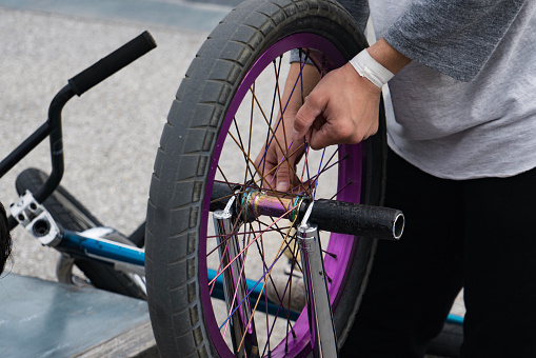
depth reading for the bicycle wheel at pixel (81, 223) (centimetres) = 224
